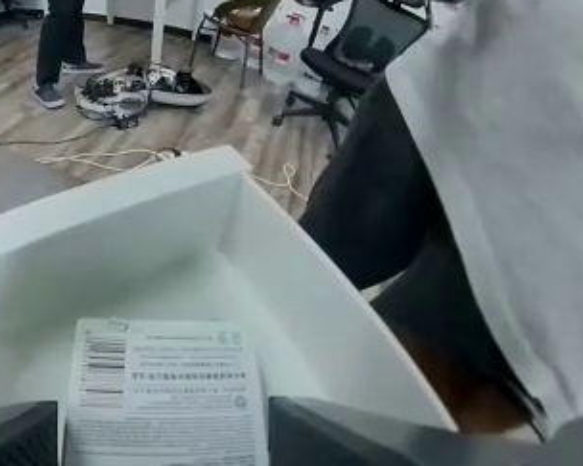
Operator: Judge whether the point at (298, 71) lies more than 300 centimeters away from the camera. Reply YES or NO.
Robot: NO.
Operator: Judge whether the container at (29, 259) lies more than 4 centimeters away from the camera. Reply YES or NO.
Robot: YES.
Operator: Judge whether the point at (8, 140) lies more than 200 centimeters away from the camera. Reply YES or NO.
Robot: NO.
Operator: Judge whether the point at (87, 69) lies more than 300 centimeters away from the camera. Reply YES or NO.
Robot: NO.
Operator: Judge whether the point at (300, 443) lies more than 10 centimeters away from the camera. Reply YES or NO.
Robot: NO.
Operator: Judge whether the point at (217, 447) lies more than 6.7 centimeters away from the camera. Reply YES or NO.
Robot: YES.
